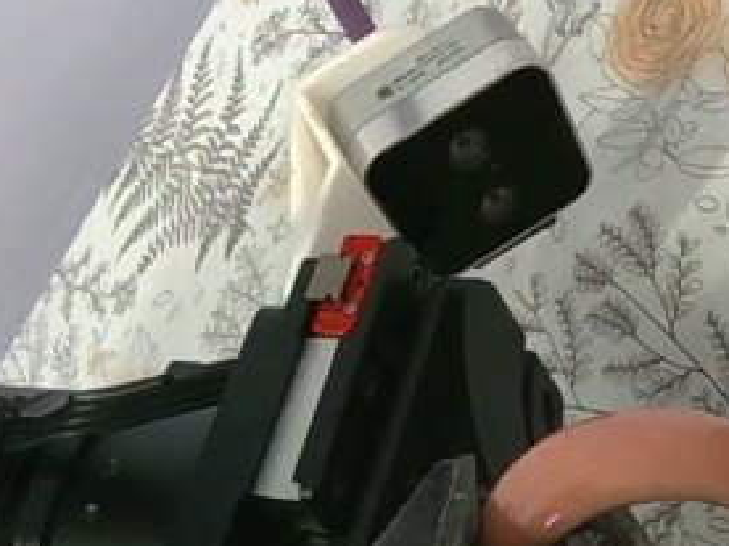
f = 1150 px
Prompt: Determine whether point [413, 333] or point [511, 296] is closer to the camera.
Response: point [413, 333]

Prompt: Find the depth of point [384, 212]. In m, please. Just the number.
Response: 0.225

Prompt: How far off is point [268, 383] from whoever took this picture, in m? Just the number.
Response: 0.191

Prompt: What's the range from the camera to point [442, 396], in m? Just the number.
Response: 0.195

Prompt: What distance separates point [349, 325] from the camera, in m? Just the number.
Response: 0.191

